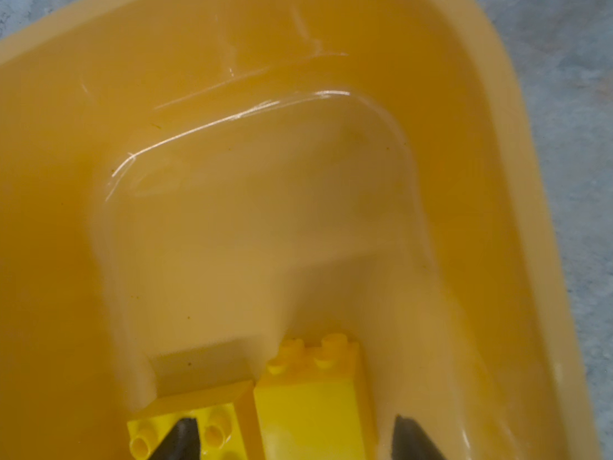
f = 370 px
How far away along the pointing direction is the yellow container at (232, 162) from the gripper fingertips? 8.0 centimetres
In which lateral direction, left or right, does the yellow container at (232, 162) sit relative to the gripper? left
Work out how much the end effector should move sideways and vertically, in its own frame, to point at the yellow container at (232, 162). left: 2.4 centimetres, then up: 4.2 centimetres
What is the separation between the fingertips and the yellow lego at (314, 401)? 1.9 centimetres
